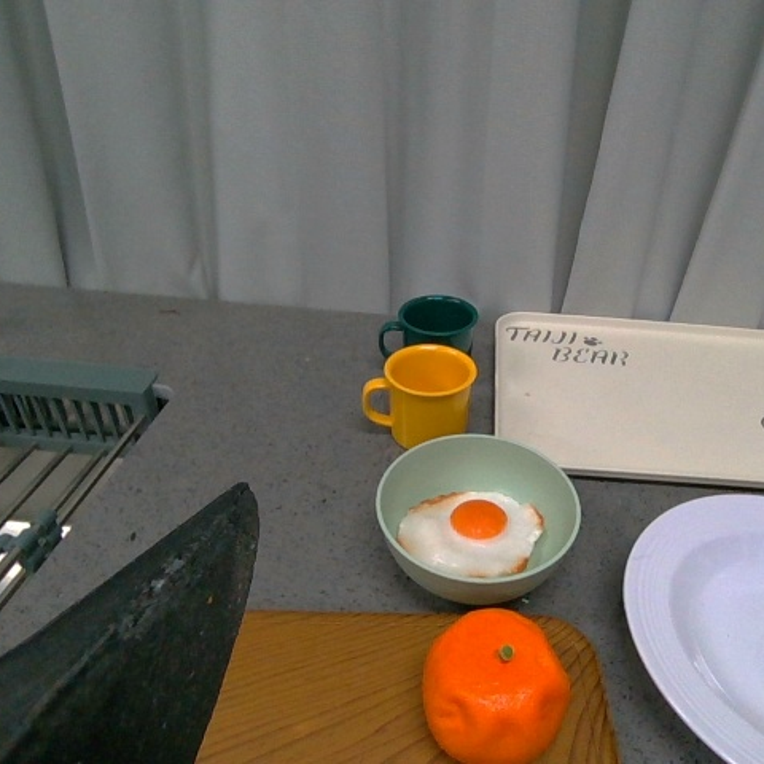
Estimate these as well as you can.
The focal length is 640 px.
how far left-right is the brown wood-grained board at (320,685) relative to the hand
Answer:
Left by 3.4 inches.
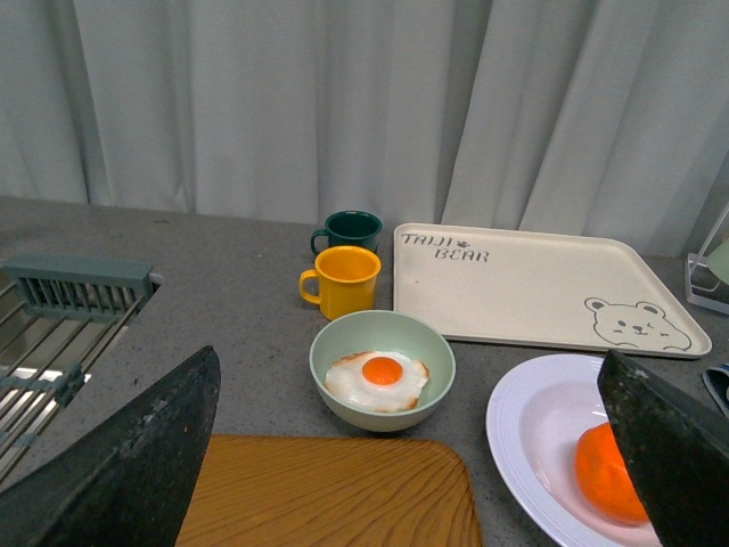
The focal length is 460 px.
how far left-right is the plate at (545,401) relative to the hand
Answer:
Right by 6.5 inches.
